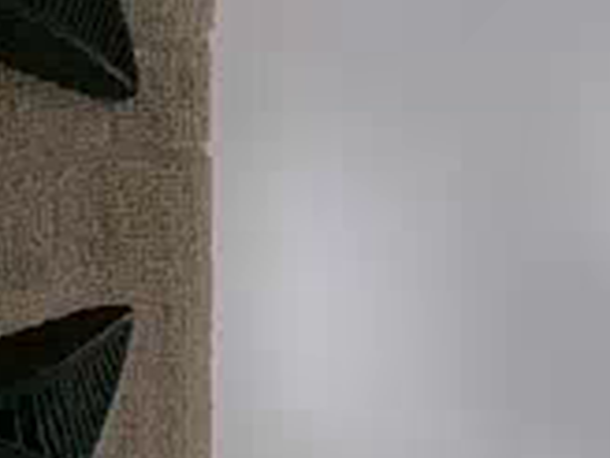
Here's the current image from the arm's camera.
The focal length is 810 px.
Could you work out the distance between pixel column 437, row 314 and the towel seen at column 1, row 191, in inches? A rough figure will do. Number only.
7
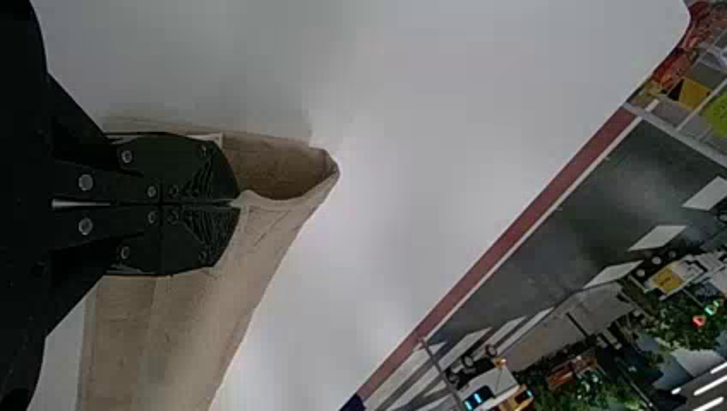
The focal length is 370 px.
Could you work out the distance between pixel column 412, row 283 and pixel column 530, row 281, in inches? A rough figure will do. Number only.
161
